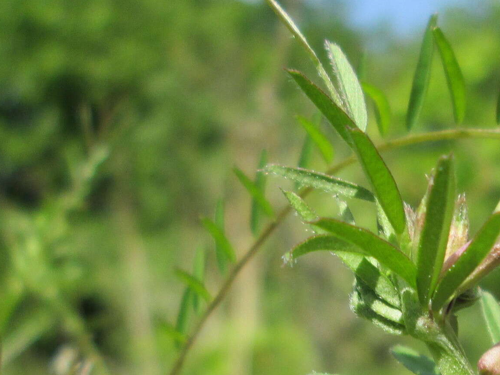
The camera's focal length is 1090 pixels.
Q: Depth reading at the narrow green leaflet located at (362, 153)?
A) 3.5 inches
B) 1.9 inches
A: A) 3.5 inches
